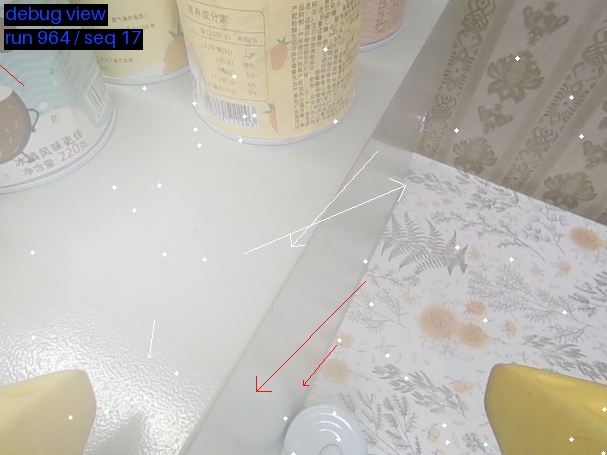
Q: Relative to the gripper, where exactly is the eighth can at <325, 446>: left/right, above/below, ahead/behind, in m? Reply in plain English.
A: That's 0.037 m right, 0.252 m down and 0.174 m forward.
